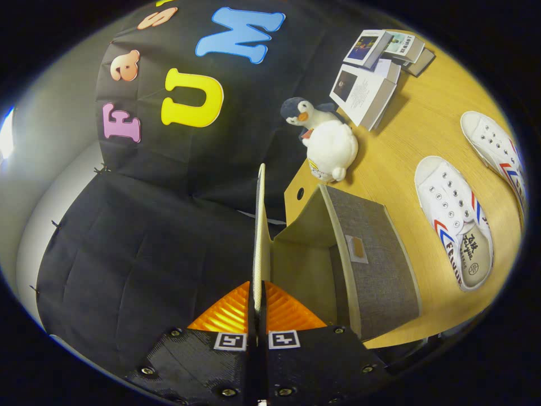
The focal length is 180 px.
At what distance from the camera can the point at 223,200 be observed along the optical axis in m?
1.106

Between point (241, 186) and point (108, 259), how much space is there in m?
0.844

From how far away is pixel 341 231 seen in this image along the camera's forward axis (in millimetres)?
203

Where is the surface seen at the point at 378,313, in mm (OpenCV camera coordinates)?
(116, 128, 134)

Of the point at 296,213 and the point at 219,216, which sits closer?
the point at 296,213

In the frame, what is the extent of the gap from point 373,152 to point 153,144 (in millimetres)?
1007

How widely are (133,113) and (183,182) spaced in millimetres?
575

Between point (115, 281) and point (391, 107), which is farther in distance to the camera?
point (115, 281)

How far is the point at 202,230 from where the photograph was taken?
947 mm

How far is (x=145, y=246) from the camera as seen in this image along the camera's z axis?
2.394ft

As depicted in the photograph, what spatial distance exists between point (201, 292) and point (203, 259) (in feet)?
0.648

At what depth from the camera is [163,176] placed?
0.975 meters

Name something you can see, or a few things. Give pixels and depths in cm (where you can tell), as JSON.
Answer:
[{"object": "counter", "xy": [409, 135]}, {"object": "lid", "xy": [260, 225]}, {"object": "open box", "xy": [369, 265], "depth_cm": 18.1}]

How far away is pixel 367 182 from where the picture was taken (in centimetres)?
39.9

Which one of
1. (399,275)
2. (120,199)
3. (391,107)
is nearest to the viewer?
(399,275)

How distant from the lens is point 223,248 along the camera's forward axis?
93.3 cm

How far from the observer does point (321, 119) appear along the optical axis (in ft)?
1.608

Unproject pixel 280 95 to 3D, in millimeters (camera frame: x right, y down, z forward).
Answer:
(50, -506, 640)
